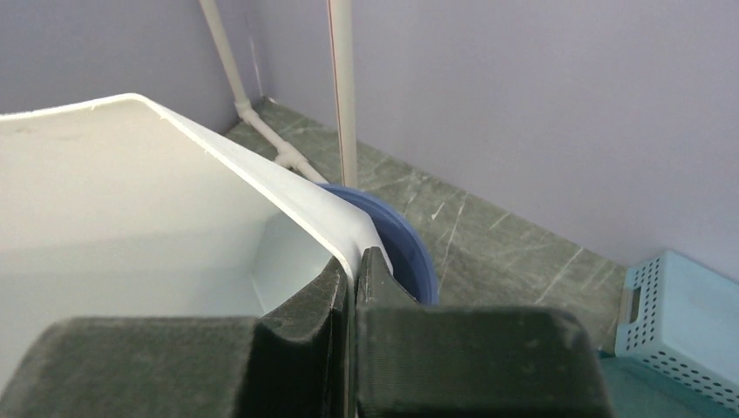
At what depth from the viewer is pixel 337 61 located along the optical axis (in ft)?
1.438

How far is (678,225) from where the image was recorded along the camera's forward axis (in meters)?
0.592

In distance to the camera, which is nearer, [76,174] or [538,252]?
[76,174]

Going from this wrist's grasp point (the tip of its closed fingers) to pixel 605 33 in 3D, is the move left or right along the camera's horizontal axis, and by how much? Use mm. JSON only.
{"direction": "right", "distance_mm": 296}

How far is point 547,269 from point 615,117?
29.0cm

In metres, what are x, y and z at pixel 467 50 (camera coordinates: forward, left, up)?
(0.587, -0.142, 0.245)

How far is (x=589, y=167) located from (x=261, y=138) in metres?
0.660

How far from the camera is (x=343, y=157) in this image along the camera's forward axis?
580 millimetres

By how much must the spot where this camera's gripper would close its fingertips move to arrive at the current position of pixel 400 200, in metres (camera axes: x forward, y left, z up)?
(0.620, -0.055, 0.032)

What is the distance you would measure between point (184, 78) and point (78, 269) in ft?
2.028

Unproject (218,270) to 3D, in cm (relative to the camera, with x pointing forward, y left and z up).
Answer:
(25.8, 10.8, -4.3)

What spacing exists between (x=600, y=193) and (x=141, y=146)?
662 millimetres

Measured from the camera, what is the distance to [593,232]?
69.1 centimetres

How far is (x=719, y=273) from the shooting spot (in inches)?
23.99

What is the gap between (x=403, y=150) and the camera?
2.680 ft

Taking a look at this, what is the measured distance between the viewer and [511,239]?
2.380 feet

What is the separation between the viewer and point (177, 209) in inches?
8.73

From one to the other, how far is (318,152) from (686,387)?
75.3 centimetres

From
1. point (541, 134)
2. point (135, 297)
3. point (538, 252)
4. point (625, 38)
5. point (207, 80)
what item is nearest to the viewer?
point (135, 297)

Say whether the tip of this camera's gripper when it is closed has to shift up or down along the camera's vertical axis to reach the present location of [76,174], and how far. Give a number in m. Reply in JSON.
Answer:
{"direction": "up", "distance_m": 0.034}

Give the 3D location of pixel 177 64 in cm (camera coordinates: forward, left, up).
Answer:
(69.6, 36.9, 26.4)

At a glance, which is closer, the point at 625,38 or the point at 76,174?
the point at 76,174

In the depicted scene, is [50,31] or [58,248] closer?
[58,248]

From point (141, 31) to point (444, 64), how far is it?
0.499 metres

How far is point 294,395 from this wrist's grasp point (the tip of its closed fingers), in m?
0.101

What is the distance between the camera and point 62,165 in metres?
0.175

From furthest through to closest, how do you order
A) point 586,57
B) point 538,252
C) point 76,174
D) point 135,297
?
1. point 538,252
2. point 586,57
3. point 135,297
4. point 76,174
